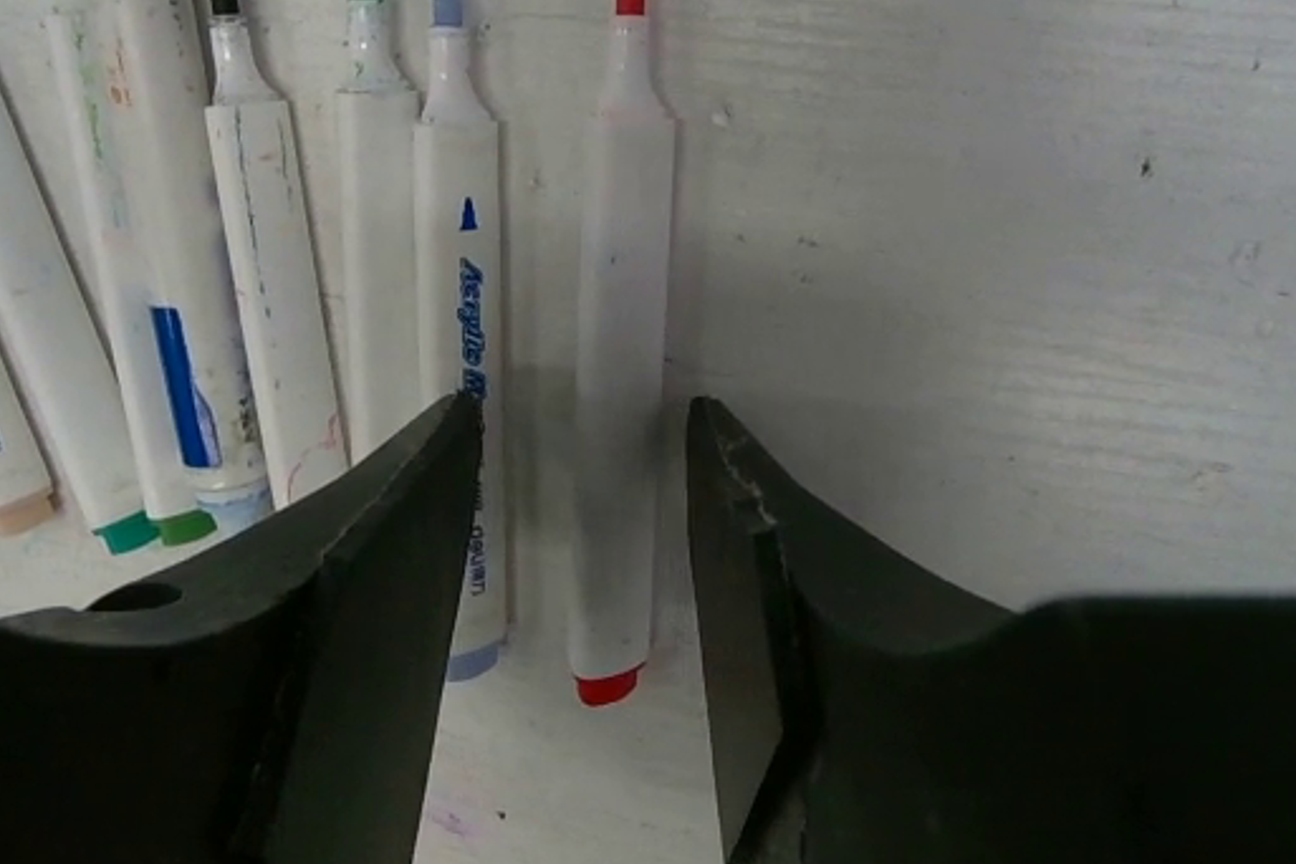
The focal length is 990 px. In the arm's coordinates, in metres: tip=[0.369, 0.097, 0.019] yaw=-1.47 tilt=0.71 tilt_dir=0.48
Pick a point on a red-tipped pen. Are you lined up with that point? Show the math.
Red-tipped pen: pixel (622, 274)
Going straight down, the gripper lands at: (581, 421)
Error right in the image ~ 0.006 m
Error up in the image ~ 0.022 m
Image right, in the arm's axes = (cos(yaw), sin(yaw)) = (cos(-1.47), sin(-1.47)) = (0.101, -0.995)
Image up, in the arm's axes = (-sin(yaw), cos(yaw)) = (0.995, 0.101)
Move = error right * image right + error up * image up = 0.006 * (0.101, -0.995) + 0.022 * (0.995, 0.101) = (0.022, -0.004) m
New position = tip + move = (0.369, 0.097) + (0.022, -0.004) = (0.391, 0.093) m
Length of the move = sqrt(0.022**2 + (-0.004)**2) = 0.022 m
Lined up (within 0.02 m)? 0.022 >= 0.02, so no
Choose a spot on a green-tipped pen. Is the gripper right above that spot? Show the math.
Green-tipped pen: pixel (375, 251)
Going straight down, the gripper lands at: (581, 421)
Error right in the image ~ -0.032 m
Error up in the image ~ 0.024 m
Image right, in the arm's axes = (cos(yaw), sin(yaw)) = (cos(-1.47), sin(-1.47)) = (0.101, -0.995)
Image up, in the arm's axes = (-sin(yaw), cos(yaw)) = (0.995, 0.101)
Move = error right * image right + error up * image up = -0.032 * (0.101, -0.995) + 0.024 * (0.995, 0.101) = (0.021, 0.034) m
New position = tip + move = (0.369, 0.097) + (0.021, 0.034) = (0.390, 0.131) m
Length of the move = sqrt(0.021**2 + 0.034**2) = 0.040 m
Lined up (within 0.02 m)? 0.040 >= 0.02, so no
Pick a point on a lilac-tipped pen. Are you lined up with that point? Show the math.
Lilac-tipped pen: pixel (458, 327)
Going straight down, the gripper lands at: (581, 421)
Error right in the image ~ -0.020 m
Error up in the image ~ 0.013 m
Image right, in the arm's axes = (cos(yaw), sin(yaw)) = (cos(-1.47), sin(-1.47)) = (0.101, -0.995)
Image up, in the arm's axes = (-sin(yaw), cos(yaw)) = (0.995, 0.101)
Move = error right * image right + error up * image up = -0.020 * (0.101, -0.995) + 0.013 * (0.995, 0.101) = (0.011, 0.021) m
New position = tip + move = (0.369, 0.097) + (0.011, 0.021) = (0.380, 0.118) m
Length of the move = sqrt(0.011**2 + 0.021**2) = 0.024 m
Lined up (within 0.02 m)? 0.024 >= 0.02, so no
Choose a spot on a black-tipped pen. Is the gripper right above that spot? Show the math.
Black-tipped pen: pixel (264, 286)
Going straight down, the gripper lands at: (581, 421)
Error right in the image ~ -0.051 m
Error up in the image ~ 0.018 m
Image right, in the arm's axes = (cos(yaw), sin(yaw)) = (cos(-1.47), sin(-1.47)) = (0.101, -0.995)
Image up, in the arm's axes = (-sin(yaw), cos(yaw)) = (0.995, 0.101)
Move = error right * image right + error up * image up = -0.051 * (0.101, -0.995) + 0.018 * (0.995, 0.101) = (0.013, 0.053) m
New position = tip + move = (0.369, 0.097) + (0.013, 0.053) = (0.382, 0.150) m
Length of the move = sqrt(0.013**2 + 0.053**2) = 0.055 m
Lined up (within 0.02 m)? 0.055 >= 0.02, so no
